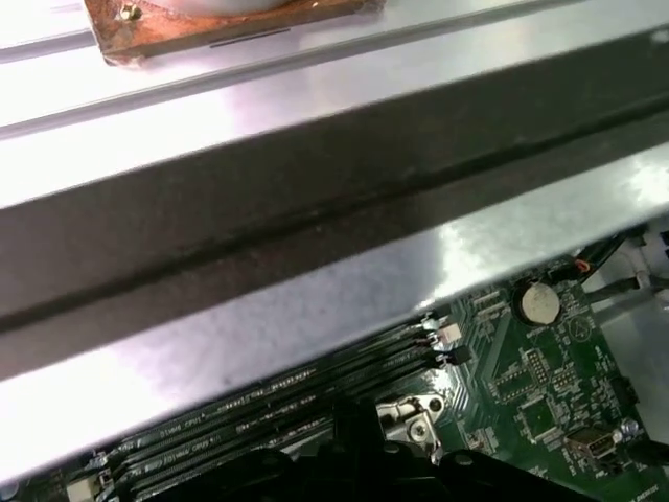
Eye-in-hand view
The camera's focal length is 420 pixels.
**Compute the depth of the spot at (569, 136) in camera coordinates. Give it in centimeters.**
4.0 centimeters.

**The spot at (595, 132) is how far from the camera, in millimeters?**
40 millimeters.

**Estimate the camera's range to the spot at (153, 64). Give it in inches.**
8.3 inches.

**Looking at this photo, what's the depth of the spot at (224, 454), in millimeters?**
165 millimeters.

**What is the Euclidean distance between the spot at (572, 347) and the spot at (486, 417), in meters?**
0.057 meters.

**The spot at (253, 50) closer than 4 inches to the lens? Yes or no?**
No.

